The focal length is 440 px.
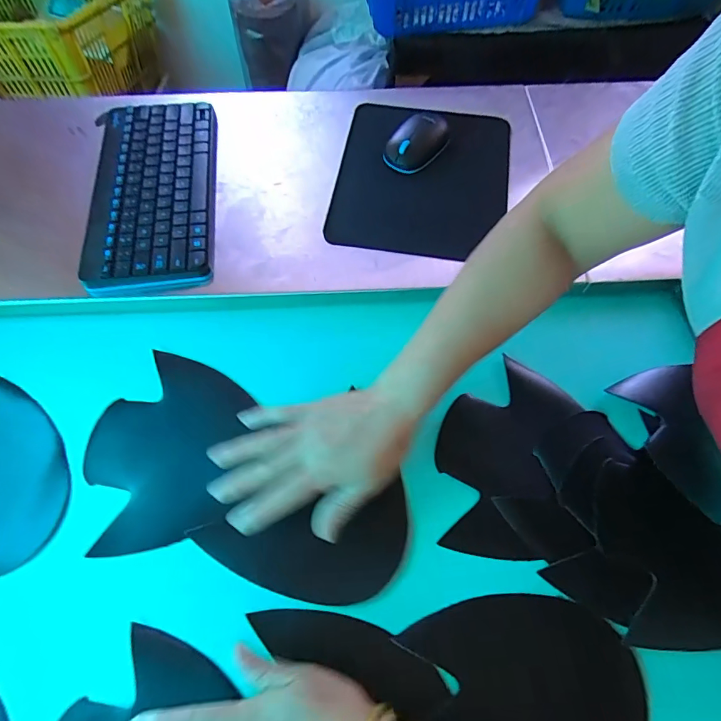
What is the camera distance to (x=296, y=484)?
0.359m

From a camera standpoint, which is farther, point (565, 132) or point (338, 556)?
point (565, 132)

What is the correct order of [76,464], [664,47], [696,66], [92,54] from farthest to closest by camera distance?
1. [92,54]
2. [664,47]
3. [76,464]
4. [696,66]

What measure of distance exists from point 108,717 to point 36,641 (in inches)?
3.60

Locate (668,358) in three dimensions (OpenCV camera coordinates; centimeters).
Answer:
(33.1, -0.2, 47.2)

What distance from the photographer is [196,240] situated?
48.7cm

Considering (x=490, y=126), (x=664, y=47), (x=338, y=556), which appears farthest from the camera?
(x=664, y=47)

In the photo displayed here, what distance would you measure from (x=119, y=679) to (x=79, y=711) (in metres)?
0.034

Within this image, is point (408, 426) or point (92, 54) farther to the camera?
point (92, 54)

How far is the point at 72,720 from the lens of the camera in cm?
34.1

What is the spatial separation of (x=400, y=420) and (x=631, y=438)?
0.245 metres

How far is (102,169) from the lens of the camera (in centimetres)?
53.3

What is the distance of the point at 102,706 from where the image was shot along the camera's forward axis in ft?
1.127

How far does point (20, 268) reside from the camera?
65.7 centimetres

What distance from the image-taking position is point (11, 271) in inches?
25.83

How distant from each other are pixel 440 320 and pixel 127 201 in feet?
1.309

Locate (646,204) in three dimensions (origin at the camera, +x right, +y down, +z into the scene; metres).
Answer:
(0.174, -0.095, 0.268)

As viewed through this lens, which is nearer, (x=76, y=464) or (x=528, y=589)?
(x=528, y=589)

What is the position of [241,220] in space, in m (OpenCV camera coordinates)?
(-0.141, -0.165, 0.518)

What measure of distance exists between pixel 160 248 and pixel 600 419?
1.622ft

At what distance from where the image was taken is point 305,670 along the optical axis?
30.8 cm

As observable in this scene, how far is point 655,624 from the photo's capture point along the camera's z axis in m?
0.359

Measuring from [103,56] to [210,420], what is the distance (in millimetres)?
1374
